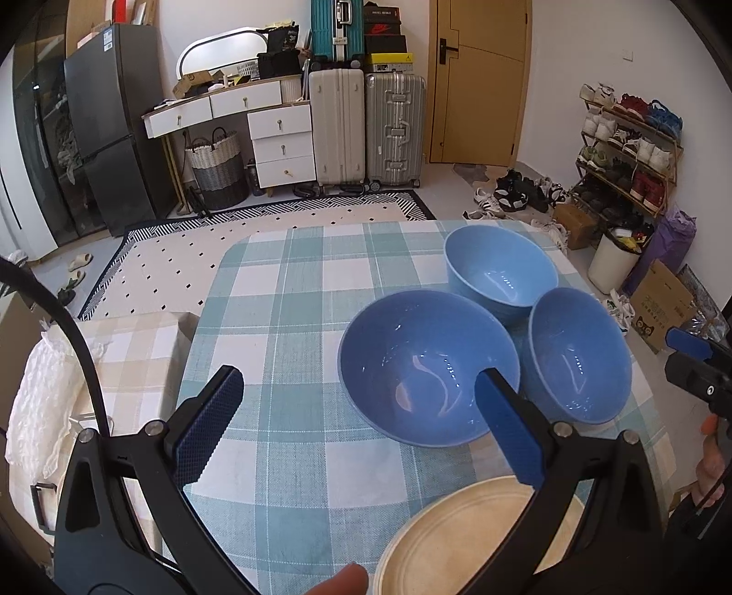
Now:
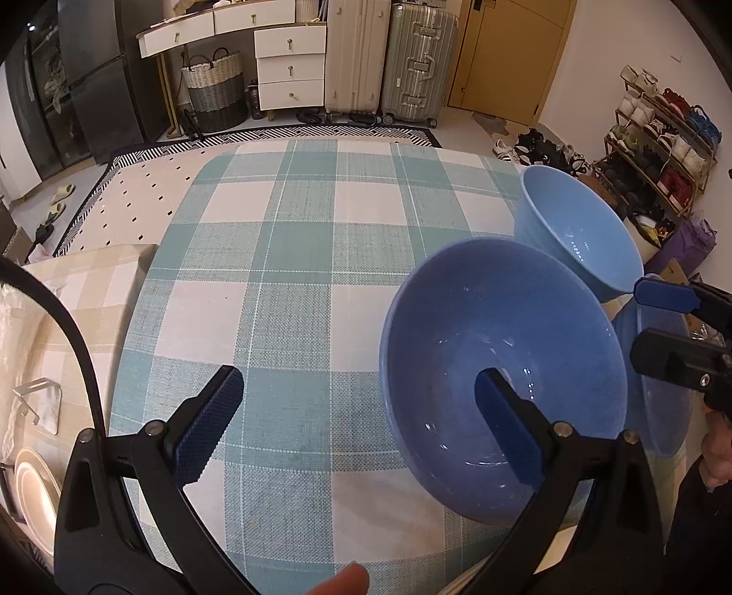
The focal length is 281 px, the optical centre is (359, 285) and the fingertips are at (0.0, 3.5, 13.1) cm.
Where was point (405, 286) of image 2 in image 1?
[349, 326]
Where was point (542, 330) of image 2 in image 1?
[459, 344]
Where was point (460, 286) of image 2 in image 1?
[391, 320]
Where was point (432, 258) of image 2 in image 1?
[368, 307]
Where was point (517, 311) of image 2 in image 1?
[437, 333]
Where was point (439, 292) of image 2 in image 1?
[377, 325]
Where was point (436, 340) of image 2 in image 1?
[381, 359]
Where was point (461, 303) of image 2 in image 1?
[395, 330]
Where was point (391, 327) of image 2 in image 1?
[341, 353]
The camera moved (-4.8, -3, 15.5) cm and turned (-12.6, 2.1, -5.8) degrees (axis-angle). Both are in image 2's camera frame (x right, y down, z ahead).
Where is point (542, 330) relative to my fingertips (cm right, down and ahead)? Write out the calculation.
In image 1: (459, 344)
Lens distortion: too large to triangulate
Estimated depth ≈ 20.9 cm
Right of the camera ≈ 16.4 cm
Down from the camera ≈ 4.0 cm
From the fingertips = (right, down, depth) - fingertips = (16.4, 4.0, 20.9) - (0.0, 3.5, 13.1) = (16.4, 0.5, 7.8) cm
Between the fingers? no
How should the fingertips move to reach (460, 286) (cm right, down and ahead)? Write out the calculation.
In image 1: (391, 320)
Lens distortion: small
Without the rotation = (391, 320) rotated by (12.6, -2.1, 5.8) degrees = (380, 261)
Shift in x = 380 - 460 = -80 px
Pixels from centre = 380 - 359 = 21 px
Depth = (focal length · move right - pixels from centre · move ahead) / shift = (281 · (-4.8) - 21 · 15.5) / (-80) = (-1348.8 - 325.5) / (-80) = -1674.3 / (-80) = 20.9 cm
Right of the camera ≈ 7.9 cm
Down from the camera ≈ 0.1 cm
From the fingertips = (right, down, depth) - fingertips = (7.9, 0.1, 20.9) - (0.0, 3.5, 13.1) = (7.9, -3.4, 7.8) cm
Between the fingers? no
